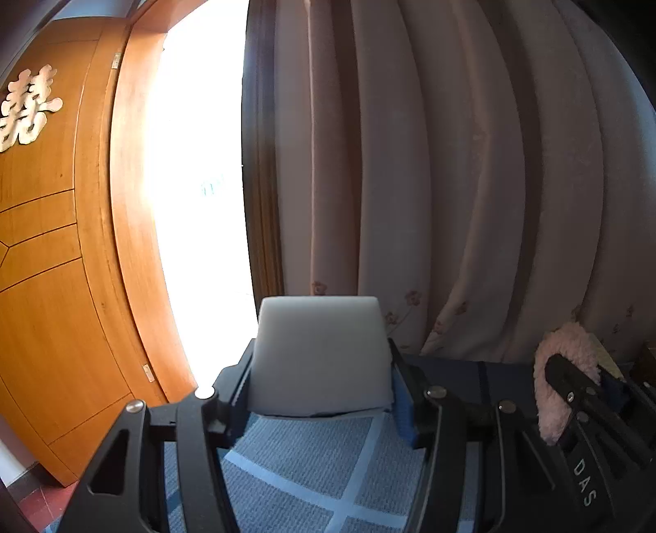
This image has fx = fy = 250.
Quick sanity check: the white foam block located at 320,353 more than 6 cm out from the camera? yes
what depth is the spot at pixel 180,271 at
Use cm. 104 cm
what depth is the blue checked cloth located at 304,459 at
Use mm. 157 mm
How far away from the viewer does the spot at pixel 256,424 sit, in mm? 189 mm
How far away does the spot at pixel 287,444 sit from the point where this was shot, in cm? 17 cm
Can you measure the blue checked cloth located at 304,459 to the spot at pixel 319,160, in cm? 26 cm
